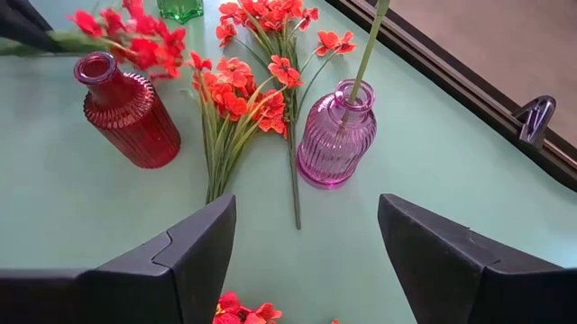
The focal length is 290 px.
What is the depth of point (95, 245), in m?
0.281
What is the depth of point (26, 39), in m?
0.303
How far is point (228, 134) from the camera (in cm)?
30.9
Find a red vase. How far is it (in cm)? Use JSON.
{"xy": [124, 111], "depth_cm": 23.9}
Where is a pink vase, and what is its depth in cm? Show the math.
Pixel: (341, 122)
Opposite edges: (308, 115), (366, 150)
Size in pixels = sqrt((366 - 308)**2 + (150 - 115)**2) = 68 px
Real size ~ 5.8 cm
Depth = focal length * real size / size in pixels = 290 * 5.8 / 68 = 24.7 cm
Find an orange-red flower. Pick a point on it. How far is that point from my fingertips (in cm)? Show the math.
Where the fingertips would meet: pixel (315, 210), depth ~ 10.9 cm
Orange-red flower: pixel (287, 75), depth ~ 32.5 cm
Ahead = object depth - fingertip depth = 32.5 - 10.9 = 21.6 cm
Right of the fingertips ~ -1.1 cm
Down from the fingertips ~ -11.3 cm
Distance = sqrt(ahead**2 + right**2 + down**2) = sqrt(21.6**2 + (-1.1)**2 + (-11.3)**2) = 24.4 cm
